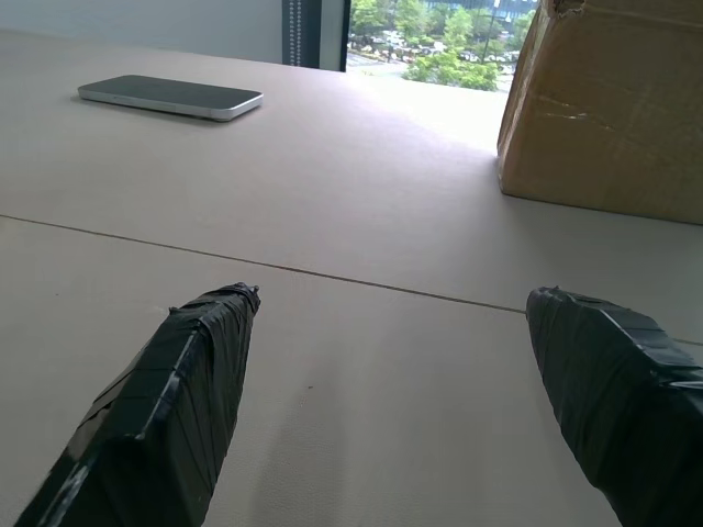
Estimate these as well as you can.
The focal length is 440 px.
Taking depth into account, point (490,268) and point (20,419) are 19.4 centimeters apart.
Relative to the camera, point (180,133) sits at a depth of 33.1 centimeters.
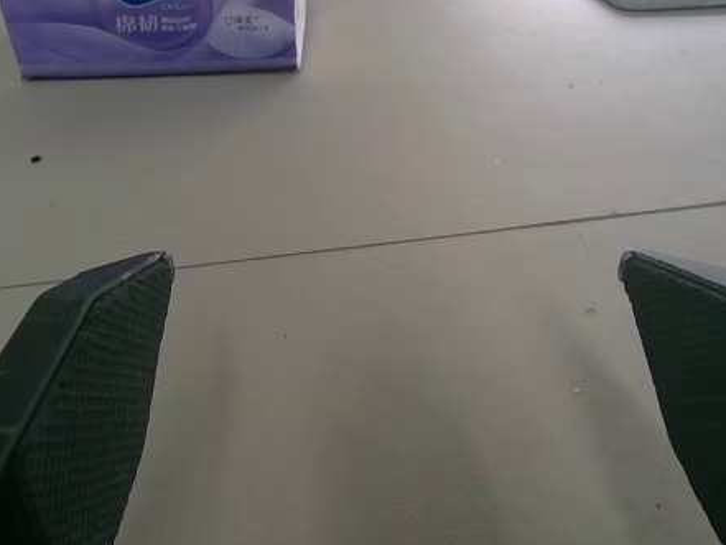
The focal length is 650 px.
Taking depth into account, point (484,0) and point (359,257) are 26.3 centimeters apart.
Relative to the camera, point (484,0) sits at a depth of 37.1 centimeters.
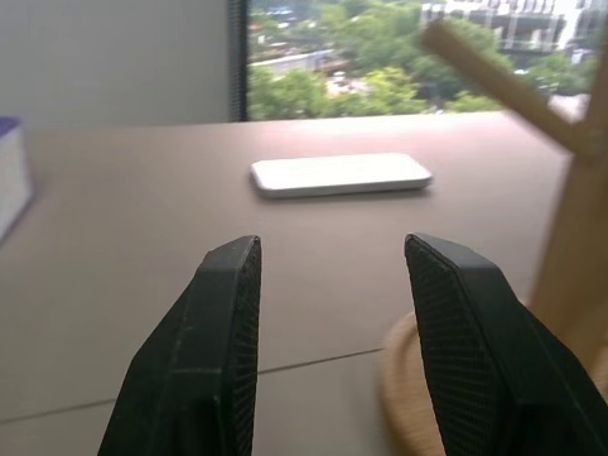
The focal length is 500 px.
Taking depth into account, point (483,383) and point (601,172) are 10.8 centimeters apart.
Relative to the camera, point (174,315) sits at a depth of 7.2 centimeters.
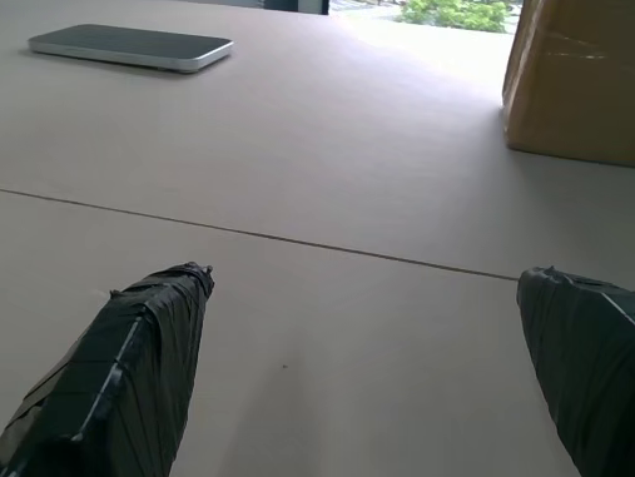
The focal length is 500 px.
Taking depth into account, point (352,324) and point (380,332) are 0.9 centimeters apart.
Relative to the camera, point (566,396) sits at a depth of 8.0 centimeters.
